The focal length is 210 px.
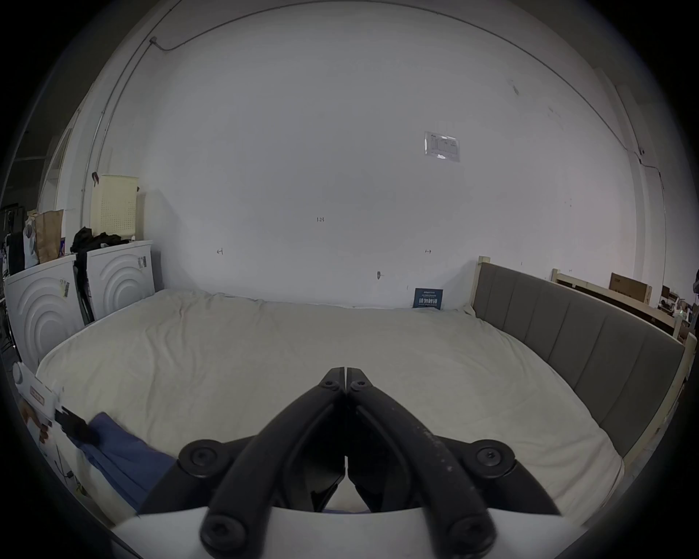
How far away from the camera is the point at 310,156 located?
39.71 inches

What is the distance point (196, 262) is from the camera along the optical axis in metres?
1.147

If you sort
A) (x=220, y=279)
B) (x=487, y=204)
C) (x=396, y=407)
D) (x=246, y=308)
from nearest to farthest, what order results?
1. (x=396, y=407)
2. (x=246, y=308)
3. (x=487, y=204)
4. (x=220, y=279)

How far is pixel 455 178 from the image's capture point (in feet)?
3.339

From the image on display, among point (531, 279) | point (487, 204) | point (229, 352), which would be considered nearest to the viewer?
point (229, 352)

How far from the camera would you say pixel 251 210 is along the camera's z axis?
3.534 feet

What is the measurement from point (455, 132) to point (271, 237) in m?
1.289

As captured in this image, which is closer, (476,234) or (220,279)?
(476,234)

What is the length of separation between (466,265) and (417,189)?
540mm

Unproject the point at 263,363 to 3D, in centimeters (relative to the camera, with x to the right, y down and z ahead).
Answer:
(-26.2, 25.1, 55.7)

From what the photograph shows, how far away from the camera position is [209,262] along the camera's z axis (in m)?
1.145

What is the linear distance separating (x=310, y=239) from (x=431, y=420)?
0.998 m

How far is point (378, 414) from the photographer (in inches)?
2.59

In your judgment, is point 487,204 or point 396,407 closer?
point 396,407

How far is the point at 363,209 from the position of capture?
1073 mm

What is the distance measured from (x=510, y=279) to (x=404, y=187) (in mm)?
724

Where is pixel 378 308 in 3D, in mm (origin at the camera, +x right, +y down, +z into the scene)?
(166, 162, 1186)

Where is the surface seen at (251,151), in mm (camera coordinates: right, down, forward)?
(-591, -775, 995)

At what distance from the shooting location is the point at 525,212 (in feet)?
3.397

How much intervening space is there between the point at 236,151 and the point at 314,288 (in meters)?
0.990

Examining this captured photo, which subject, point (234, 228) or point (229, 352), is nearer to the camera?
point (229, 352)

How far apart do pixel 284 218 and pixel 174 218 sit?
886 mm

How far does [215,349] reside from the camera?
571 mm
